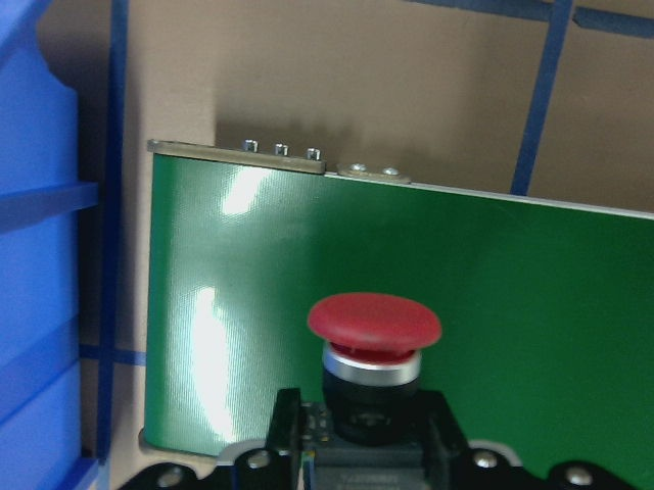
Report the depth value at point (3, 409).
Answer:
23.6 cm, roughly.
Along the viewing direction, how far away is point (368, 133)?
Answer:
Point (368, 133) sits about 27.4 cm away.
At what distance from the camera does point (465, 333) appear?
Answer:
Point (465, 333) sits about 22.9 cm away.
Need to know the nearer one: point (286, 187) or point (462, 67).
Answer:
Should be point (286, 187).
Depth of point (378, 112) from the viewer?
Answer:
It's roughly 27.1 cm from the lens.
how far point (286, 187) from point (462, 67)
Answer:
They're about 12.8 cm apart.
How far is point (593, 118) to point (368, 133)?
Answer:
That's roughly 12.7 cm.
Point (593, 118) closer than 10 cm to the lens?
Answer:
No.
